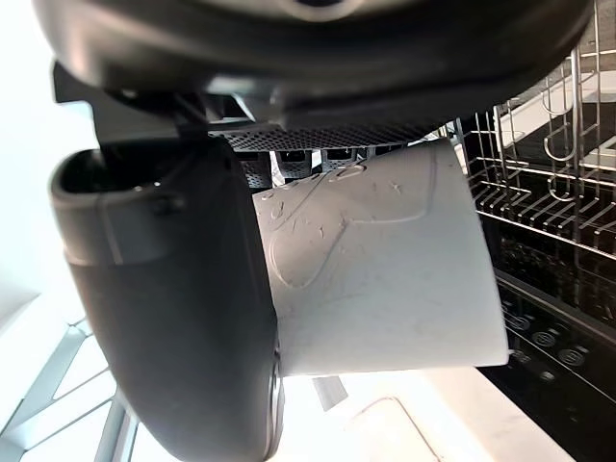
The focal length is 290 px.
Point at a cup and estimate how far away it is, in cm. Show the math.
Pixel: (385, 270)
Edge pixels: (361, 163), (398, 369)
Size in pixels = sqrt((398 - 361)^2 + (369 - 163)^2) = 209 px
Real size: about 6.2 cm
Depth = focal length * real size / size in pixels = 290 * 6.2 / 209 = 8.6 cm
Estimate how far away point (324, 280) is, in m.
0.083
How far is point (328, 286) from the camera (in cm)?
8.3
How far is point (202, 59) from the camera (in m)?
0.042
